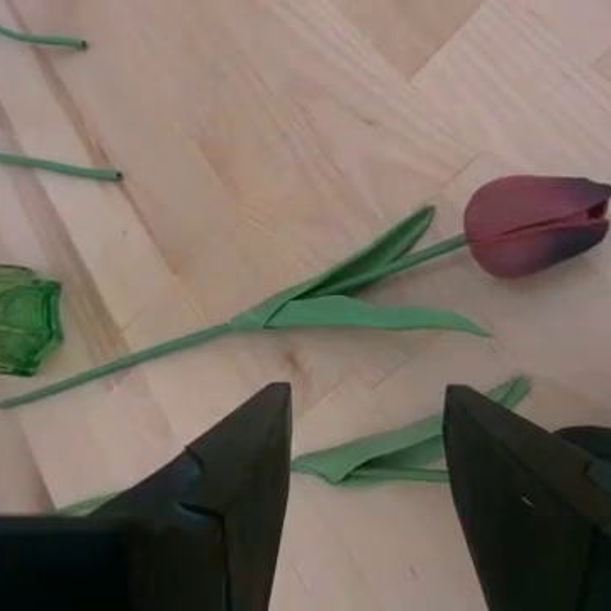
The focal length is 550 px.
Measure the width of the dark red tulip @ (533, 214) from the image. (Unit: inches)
roughly 1.2 in
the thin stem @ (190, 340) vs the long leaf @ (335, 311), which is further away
the thin stem
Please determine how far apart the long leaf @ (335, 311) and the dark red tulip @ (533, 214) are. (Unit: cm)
roughly 8.5 cm
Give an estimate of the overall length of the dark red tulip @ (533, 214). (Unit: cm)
roughly 4.3 cm
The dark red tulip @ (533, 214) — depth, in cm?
roughly 17.2 cm
